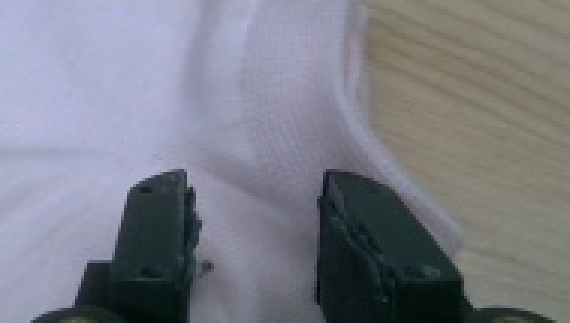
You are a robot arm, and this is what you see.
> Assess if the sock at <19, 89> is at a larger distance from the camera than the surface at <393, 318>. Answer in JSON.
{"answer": true}
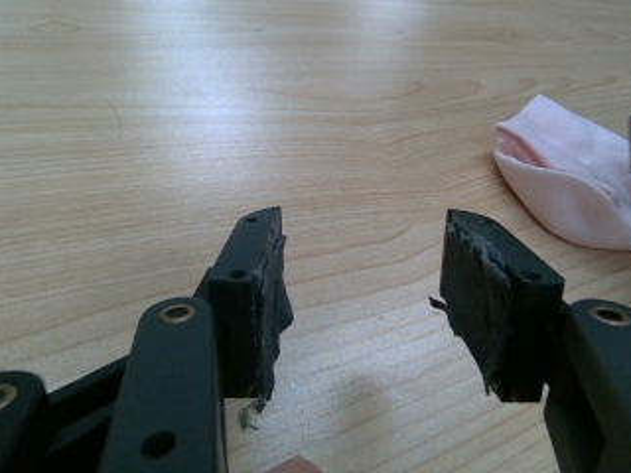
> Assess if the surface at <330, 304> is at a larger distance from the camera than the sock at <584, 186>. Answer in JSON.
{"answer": false}
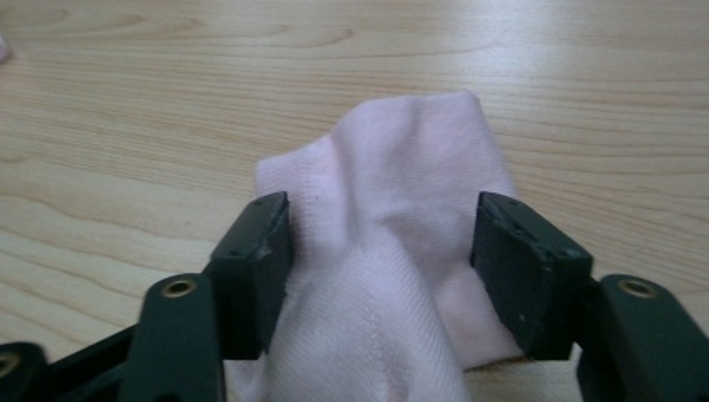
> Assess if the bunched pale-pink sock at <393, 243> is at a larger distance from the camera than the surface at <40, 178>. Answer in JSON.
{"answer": false}
